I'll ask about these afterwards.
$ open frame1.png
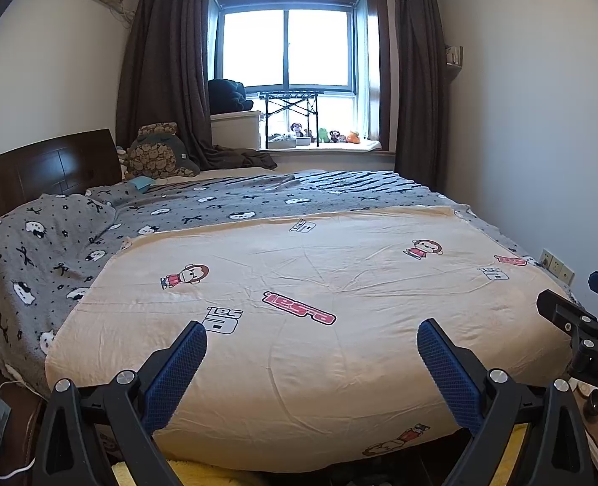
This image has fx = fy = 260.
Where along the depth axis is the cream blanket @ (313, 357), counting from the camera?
0.34 m
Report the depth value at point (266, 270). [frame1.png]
0.56 m
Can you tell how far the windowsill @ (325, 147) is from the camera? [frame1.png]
1.88 m
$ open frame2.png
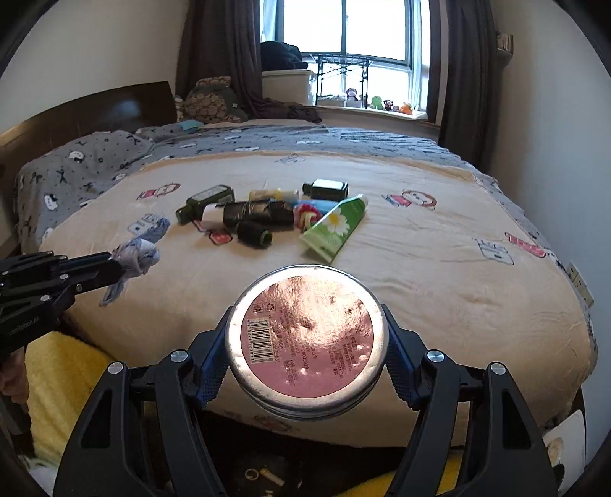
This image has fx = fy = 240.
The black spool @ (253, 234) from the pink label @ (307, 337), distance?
0.22 m
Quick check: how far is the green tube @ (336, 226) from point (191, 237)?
0.21 m
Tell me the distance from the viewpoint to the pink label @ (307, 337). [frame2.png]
0.08 m
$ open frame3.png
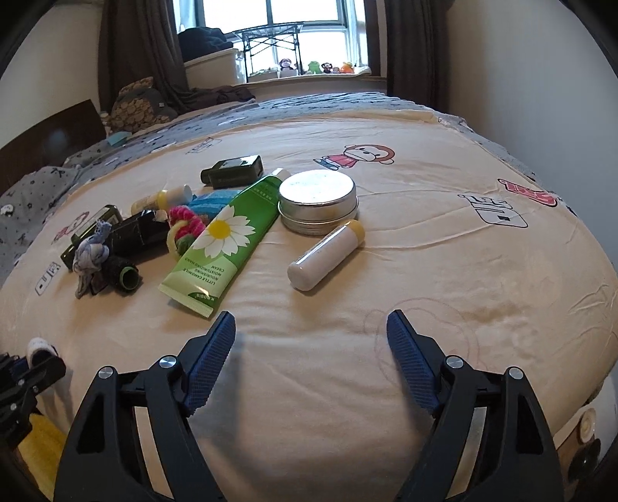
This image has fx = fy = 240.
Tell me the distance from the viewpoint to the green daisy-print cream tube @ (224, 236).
0.17 m
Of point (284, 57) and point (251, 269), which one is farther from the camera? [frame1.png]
point (284, 57)
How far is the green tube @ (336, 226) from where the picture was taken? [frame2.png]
0.30 m
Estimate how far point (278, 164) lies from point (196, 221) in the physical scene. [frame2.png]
0.32 m
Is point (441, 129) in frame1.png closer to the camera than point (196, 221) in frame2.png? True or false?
false
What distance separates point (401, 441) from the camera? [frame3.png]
0.08 m
